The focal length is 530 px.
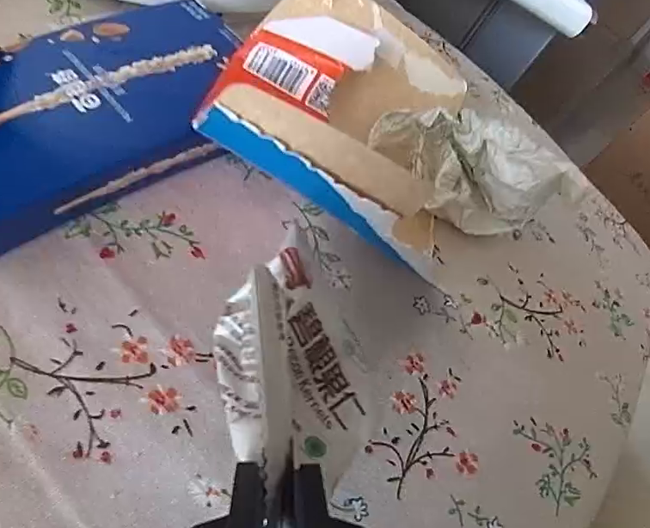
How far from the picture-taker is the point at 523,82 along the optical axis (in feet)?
1.71

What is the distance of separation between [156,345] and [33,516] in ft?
0.23

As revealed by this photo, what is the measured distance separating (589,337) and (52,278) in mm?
270

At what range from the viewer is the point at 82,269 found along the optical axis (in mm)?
173

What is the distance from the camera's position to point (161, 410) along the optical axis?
0.16 m

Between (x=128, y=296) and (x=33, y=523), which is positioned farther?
(x=128, y=296)

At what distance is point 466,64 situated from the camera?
400 millimetres

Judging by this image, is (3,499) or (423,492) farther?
(423,492)

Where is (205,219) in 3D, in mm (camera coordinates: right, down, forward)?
(-47, -18, 207)

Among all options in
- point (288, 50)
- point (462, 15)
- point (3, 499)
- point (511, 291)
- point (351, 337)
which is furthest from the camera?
point (462, 15)

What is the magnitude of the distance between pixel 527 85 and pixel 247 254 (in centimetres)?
46.2

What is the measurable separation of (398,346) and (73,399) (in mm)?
126

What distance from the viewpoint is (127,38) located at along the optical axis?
0.703 feet

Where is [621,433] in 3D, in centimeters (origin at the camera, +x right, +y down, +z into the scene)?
(16.4, 8.5, 24.5)

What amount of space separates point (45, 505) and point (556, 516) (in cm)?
20.3

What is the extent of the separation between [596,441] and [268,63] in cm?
24.0

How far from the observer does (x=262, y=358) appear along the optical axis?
11.9 centimetres

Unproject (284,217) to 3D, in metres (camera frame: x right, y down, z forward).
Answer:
(-0.017, -0.020, 0.224)

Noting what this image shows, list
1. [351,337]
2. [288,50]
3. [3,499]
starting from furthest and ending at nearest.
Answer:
1. [288,50]
2. [351,337]
3. [3,499]

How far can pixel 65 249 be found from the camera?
174 mm

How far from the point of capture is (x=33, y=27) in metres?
0.23

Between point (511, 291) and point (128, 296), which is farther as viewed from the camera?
point (511, 291)

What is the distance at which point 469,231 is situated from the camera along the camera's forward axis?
26.2 centimetres
